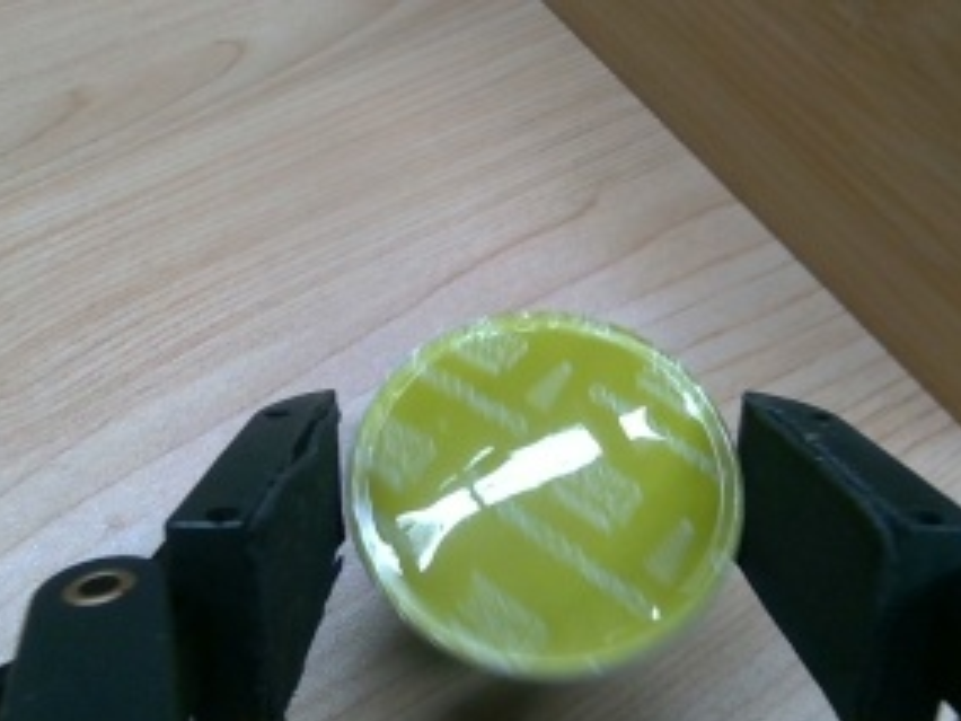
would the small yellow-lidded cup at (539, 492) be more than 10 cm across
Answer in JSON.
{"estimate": false}
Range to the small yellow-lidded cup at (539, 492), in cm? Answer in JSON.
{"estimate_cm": 8}
